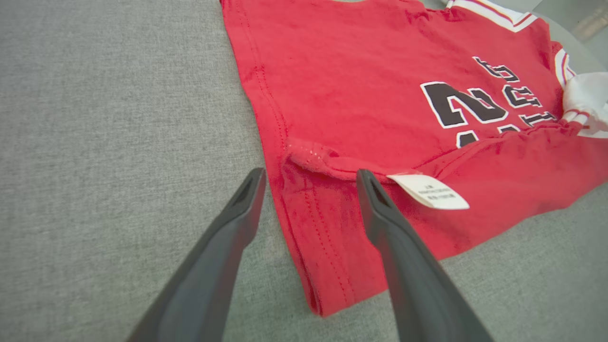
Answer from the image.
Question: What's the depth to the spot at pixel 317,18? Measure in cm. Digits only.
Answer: 20.4

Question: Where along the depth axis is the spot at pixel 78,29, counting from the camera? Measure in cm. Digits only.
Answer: 15.2

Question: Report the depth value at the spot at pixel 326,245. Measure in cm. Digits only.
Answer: 12.5

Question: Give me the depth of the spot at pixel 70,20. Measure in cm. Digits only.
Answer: 15.5

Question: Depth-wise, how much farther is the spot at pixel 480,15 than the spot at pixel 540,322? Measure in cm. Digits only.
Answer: 12.5

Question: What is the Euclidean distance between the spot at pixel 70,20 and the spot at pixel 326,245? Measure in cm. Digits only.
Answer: 23.5

